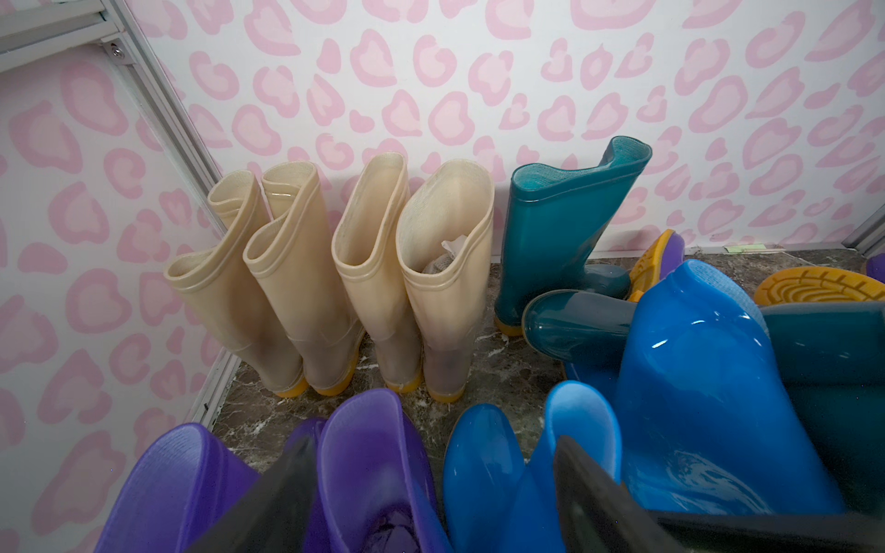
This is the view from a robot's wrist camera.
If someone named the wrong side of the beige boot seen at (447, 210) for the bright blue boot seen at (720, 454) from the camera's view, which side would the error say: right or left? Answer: left
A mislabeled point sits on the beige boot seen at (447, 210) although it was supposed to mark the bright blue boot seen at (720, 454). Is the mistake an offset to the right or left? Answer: left
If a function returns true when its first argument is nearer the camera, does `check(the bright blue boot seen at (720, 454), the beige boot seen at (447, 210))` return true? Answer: yes
